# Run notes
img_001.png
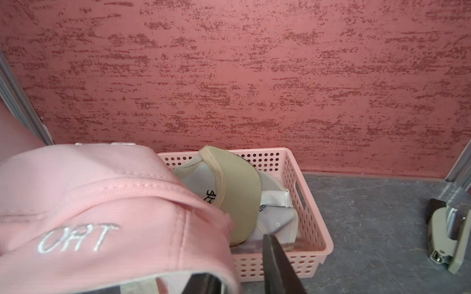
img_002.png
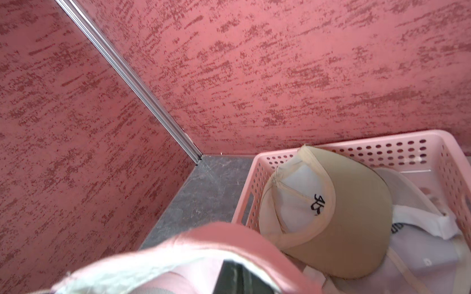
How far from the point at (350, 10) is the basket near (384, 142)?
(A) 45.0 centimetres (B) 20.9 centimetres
(B)
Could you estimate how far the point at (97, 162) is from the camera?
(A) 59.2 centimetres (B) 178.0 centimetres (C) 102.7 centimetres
(A)
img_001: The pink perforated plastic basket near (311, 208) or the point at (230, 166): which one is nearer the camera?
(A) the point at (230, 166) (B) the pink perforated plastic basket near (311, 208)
(B)
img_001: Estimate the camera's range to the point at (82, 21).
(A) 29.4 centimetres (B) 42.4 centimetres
(B)
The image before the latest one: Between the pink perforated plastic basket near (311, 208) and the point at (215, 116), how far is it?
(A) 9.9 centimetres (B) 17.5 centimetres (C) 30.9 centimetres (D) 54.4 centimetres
(C)
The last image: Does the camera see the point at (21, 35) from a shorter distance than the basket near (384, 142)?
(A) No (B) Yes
(A)
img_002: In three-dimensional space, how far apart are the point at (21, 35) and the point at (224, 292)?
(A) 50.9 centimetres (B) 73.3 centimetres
(B)
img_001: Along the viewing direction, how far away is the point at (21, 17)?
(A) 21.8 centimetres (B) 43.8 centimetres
(B)
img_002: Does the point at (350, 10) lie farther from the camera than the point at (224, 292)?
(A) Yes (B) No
(A)
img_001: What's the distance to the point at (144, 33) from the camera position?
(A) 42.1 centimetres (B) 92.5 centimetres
(A)
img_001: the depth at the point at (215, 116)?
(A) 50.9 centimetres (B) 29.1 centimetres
(A)
